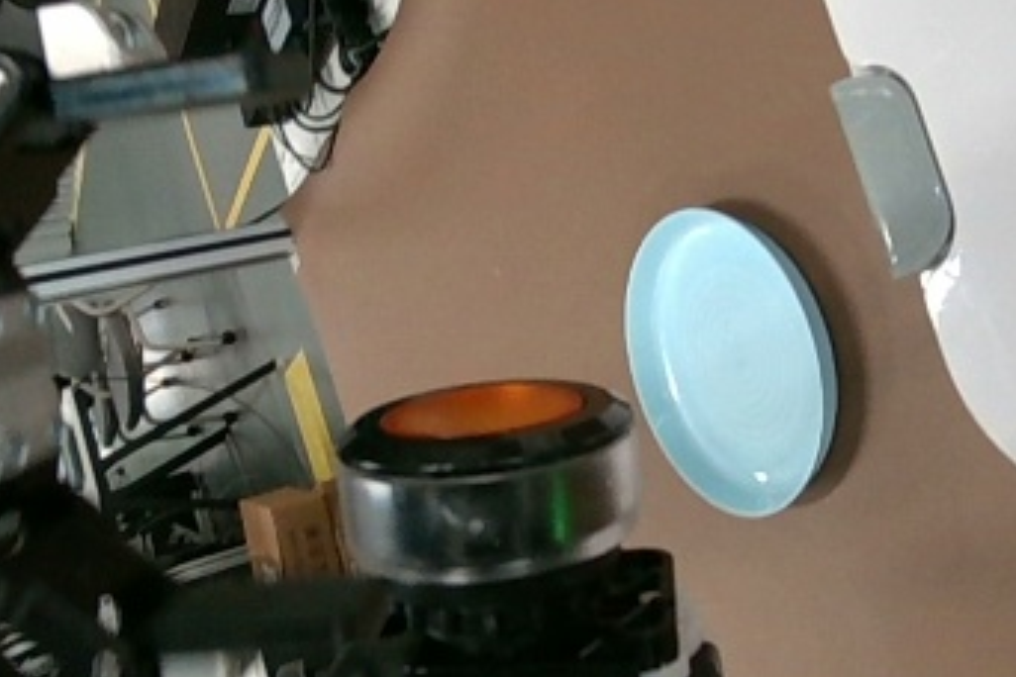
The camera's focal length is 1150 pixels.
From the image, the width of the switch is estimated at 34 millimeters.
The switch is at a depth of 125 millimeters.
